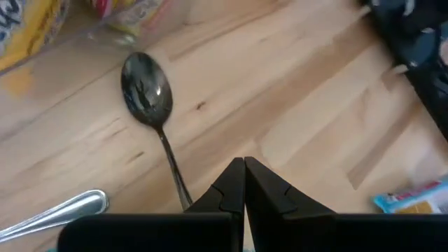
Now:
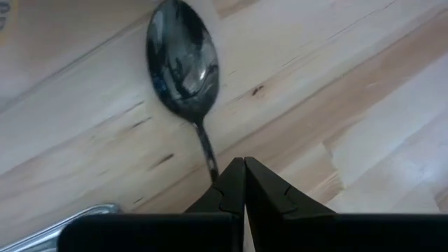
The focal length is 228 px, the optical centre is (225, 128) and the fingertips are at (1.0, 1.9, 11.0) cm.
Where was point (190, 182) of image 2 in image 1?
[157, 171]
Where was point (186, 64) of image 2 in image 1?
[147, 85]
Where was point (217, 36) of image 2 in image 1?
[169, 73]
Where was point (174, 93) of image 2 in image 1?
[139, 105]
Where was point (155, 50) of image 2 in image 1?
[126, 78]
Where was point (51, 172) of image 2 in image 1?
[54, 170]
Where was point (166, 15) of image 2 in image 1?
[133, 61]
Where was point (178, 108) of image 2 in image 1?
[144, 119]
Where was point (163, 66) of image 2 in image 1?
[131, 86]
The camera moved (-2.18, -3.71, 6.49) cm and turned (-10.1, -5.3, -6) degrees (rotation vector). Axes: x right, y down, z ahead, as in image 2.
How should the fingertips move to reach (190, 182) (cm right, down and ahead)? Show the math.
Match in image 1: (157, 171)
Lens distortion: small
Corrected for the turn = (157, 171) rotated by (10.1, 5.3, 6) degrees = (178, 124)
Parallax in y = 124 - 182 = -58 px
Pixels from centre = 124 - 128 = -4 px
Depth = (focal length × move down - pixels from centre × move ahead) / parallax = (228 × (-3.71) - (-4) × 6.49) / (-58) = (-845.88 - (-25.96)) / (-58) = -819.92 / (-58) = 14.1 cm
Right of the camera = (x - centre x) × depth / focal length = (190 - 225) × 14.1 / 228 = -2.2 cm
Down from the camera = (y - centre y) × depth / focal length = (182 - 128) × 14.1 / 228 = 3.3 cm
Offset = (right, down, depth) - fingertips = (-2.2, 3.3, 14.1) - (1.0, 1.9, 11.0) = (-3.2, 1.4, 3.1) cm
Between the fingers? no
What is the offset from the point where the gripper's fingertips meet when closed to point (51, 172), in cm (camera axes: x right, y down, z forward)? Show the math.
Match in image 1: (54, 170)
Lens distortion: small
Corrected for the turn = (54, 170) rotated by (10.1, 5.3, 6) degrees = (85, 112)
Parallax in y = 112 - 172 = -60 px
Pixels from centre = 112 - 128 = -16 px
Depth = (focal length × move down - pixels from centre × move ahead) / parallax = (228 × (-3.71) - (-16) × 6.49) / (-60) = (-845.88 - (-103.84)) / (-60) = -742.04 / (-60) = 12.4 cm
Right of the camera ≈ -9.6 cm
Down from the camera ≈ 2.5 cm
Offset = (right, down, depth) - fingertips = (-9.6, 2.5, 12.4) - (1.0, 1.9, 11.0) = (-10.6, 0.6, 1.4) cm
Between the fingers? no
